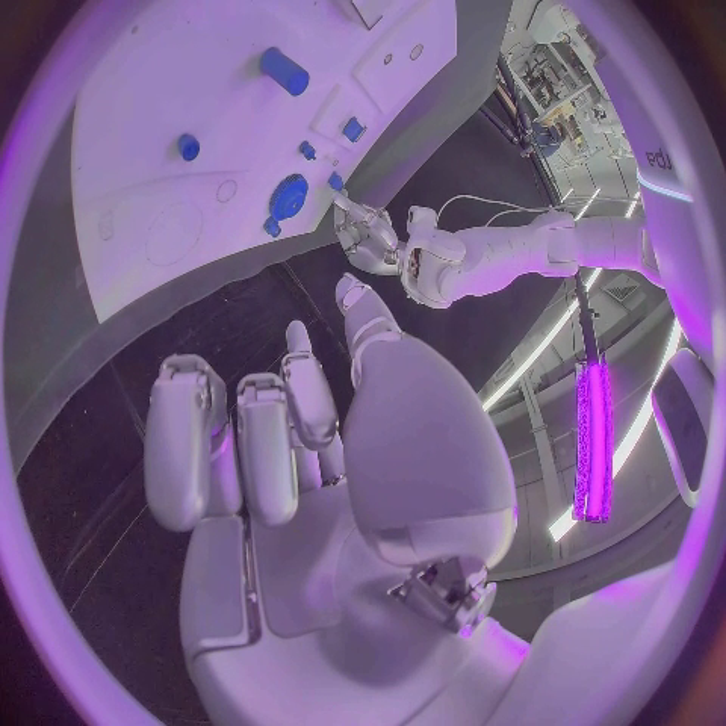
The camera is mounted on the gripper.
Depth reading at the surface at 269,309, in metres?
It's roughly 0.886 m from the lens.
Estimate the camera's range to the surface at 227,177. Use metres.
Close to 0.142 m.
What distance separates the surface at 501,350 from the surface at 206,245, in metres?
About 1.447 m.
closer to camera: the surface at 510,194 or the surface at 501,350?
It's the surface at 510,194.
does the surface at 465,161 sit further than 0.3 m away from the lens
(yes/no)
Yes
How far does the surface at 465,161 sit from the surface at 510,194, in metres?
Looks like 0.263 m.
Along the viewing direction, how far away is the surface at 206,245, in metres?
It's 0.186 m away.
